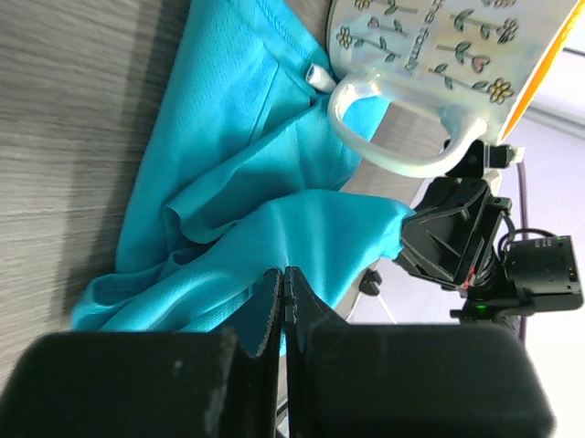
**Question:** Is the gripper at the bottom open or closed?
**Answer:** It looks closed.

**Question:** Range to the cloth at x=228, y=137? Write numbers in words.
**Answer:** seven inches

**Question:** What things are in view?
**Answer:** A turquoise cloth, a patterned mug, a grey wood-look surface, a black gripper and another black robotic device are in view.

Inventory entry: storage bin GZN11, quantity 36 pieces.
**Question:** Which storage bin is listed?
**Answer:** Bin GZN11.

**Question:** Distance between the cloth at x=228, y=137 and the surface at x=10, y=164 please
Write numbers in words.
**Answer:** four inches

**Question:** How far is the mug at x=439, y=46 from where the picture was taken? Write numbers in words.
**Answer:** seven inches

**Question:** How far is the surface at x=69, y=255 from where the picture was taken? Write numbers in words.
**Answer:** six inches

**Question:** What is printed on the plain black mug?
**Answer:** The mug is whitish, with flowers and leafy stems.

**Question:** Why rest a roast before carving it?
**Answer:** Resting helps the meat hold on to its juices when it is cut.

